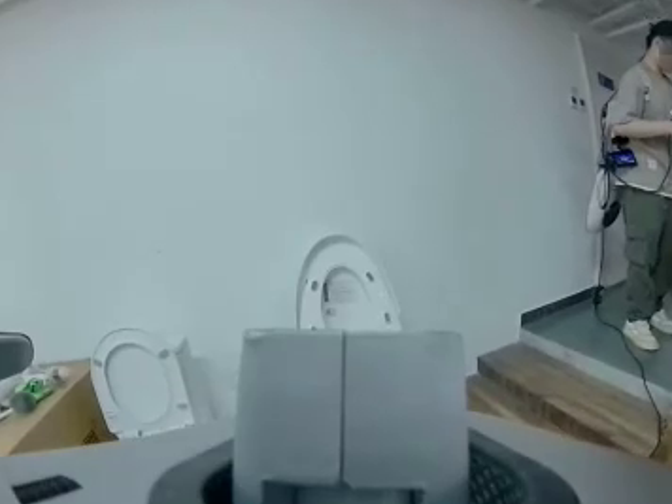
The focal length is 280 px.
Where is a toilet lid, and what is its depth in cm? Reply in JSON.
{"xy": [346, 291], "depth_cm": 117.7}
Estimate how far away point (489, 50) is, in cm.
140.5
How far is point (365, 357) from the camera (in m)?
0.07
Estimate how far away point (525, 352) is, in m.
1.56
